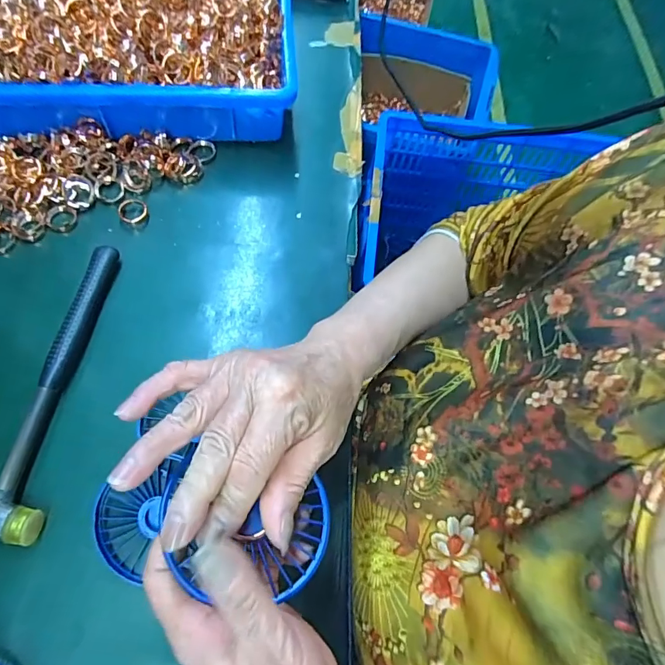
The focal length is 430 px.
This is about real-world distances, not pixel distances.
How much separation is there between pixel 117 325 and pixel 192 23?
0.286 metres

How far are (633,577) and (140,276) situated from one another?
0.373 metres

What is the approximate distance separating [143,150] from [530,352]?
38.9cm

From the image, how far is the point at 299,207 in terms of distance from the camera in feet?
1.422

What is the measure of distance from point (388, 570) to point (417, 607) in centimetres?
2.4

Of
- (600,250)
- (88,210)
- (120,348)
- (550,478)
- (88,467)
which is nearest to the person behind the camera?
(550,478)

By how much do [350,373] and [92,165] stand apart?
1.121 ft

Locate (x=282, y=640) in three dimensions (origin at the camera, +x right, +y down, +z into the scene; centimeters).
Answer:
(-2.2, 13.4, 18.0)

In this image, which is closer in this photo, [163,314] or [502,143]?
[163,314]

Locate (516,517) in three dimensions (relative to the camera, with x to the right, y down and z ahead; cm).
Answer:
(7.9, 8.1, 19.7)

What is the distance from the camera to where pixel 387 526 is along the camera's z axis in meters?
0.250

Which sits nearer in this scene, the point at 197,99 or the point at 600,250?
the point at 600,250

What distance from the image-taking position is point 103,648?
255 millimetres

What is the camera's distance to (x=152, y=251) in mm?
388

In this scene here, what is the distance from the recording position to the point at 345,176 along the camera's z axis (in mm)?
459

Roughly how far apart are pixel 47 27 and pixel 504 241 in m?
0.416

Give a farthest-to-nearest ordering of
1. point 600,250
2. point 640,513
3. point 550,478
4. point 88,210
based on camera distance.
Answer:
point 88,210 → point 600,250 → point 550,478 → point 640,513

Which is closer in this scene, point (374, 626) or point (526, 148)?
point (374, 626)

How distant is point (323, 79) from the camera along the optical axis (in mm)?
520

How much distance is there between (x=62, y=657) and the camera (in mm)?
254

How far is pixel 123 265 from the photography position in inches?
14.68

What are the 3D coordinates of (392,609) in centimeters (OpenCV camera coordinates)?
(3.1, 14.9, 23.0)

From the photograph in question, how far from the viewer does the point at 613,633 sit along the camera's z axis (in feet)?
0.516
